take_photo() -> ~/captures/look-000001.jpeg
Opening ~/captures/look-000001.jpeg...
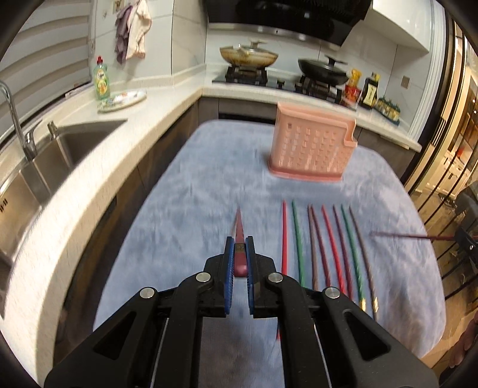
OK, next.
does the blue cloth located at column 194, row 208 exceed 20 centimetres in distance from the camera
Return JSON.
{"answer": true}
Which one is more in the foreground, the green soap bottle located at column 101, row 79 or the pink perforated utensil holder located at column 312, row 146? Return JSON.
{"answer": "pink perforated utensil holder"}
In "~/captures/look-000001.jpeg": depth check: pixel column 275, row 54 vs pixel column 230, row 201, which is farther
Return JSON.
{"answer": "pixel column 275, row 54"}
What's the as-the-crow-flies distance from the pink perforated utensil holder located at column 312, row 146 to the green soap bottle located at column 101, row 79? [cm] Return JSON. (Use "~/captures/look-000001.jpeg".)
{"answer_cm": 90.6}
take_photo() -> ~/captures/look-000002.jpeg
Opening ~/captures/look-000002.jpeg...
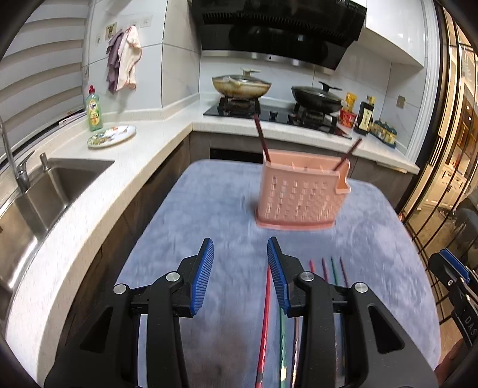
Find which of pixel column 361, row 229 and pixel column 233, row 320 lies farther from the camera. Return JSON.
{"answer": "pixel column 361, row 229"}
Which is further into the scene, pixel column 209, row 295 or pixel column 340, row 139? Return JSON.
{"answer": "pixel column 340, row 139"}
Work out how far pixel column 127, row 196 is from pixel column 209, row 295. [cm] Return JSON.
{"answer_cm": 26.4}
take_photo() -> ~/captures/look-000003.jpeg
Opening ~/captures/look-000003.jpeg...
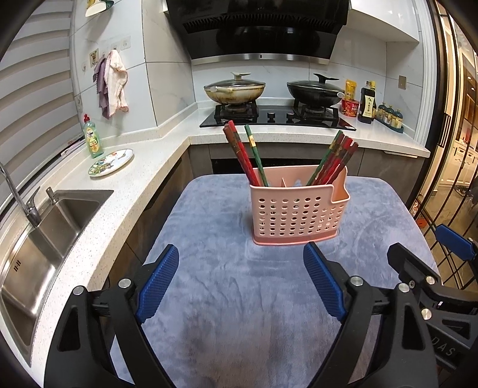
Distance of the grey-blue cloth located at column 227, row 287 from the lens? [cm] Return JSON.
{"answer_cm": 29.5}
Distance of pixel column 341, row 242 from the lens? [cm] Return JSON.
{"answer_cm": 33.9}
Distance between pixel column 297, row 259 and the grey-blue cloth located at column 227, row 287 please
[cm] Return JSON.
{"answer_cm": 14.3}
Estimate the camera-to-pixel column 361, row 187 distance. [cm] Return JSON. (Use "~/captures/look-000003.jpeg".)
{"answer_cm": 47.8}
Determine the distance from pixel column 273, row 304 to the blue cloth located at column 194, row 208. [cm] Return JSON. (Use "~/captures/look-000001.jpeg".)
{"answer_cm": 26.5}
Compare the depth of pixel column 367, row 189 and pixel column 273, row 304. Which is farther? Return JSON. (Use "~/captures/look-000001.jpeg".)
{"answer": "pixel column 367, row 189"}
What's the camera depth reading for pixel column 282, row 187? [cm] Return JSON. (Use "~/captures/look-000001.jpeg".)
{"answer_cm": 36.8}
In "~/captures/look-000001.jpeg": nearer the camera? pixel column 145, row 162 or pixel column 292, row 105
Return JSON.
{"answer": "pixel column 292, row 105"}
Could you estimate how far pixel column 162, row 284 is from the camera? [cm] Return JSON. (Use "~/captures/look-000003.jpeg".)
{"answer_cm": 8.3}
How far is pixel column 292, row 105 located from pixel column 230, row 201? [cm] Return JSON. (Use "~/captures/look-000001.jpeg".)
{"answer_cm": 23.3}
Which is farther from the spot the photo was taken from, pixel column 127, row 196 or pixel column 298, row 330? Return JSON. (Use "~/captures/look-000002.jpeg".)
{"answer": "pixel column 127, row 196"}
